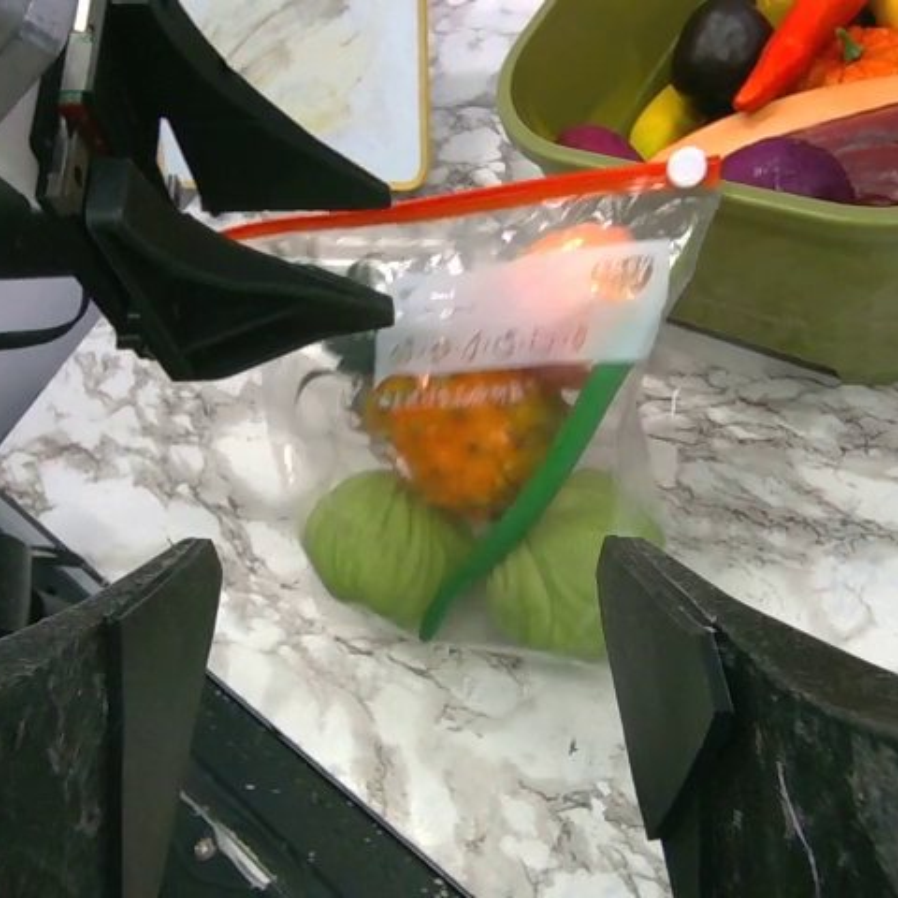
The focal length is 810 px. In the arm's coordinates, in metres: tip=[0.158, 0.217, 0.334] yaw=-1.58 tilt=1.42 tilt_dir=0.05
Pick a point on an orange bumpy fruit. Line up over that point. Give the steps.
Orange bumpy fruit: pixel (466, 425)
Spot straight below the gripper: (669, 789)
Offset right in the image ≈ -0.048 m
Offset up in the image ≈ 0.137 m
Image right, in the arm's axes = (cos(yaw), sin(yaw)) = (cos(-1.58), sin(-1.58)) = (-0.009, -1.000)
Image up, in the arm's axes = (-sin(yaw), cos(yaw)) = (1.000, -0.009)
Move = offset right × image right + offset up × image up = -0.048 × (-0.009, -1.000) + 0.137 × (1.000, -0.009) = (0.137, 0.047) m
Goal = tip + move = (0.158, 0.217) + (0.137, 0.047) = (0.295, 0.264) m
Length of the move = √(0.137² + 0.047²) = 0.145 m
Lined up before the move (within 0.02 m)? 0.145 ≥ 0.02, so no
